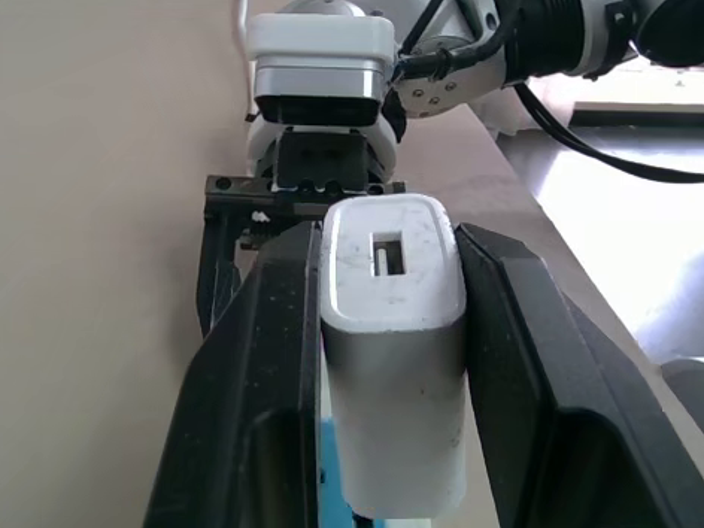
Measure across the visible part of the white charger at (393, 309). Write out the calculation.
Actual size: about 5.7 cm
Endpoints: (393, 196), (393, 518)
Size in pixels = 518 - 196 = 322 px
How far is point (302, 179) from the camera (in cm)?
21.3
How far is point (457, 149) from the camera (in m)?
0.381
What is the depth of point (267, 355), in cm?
6.5
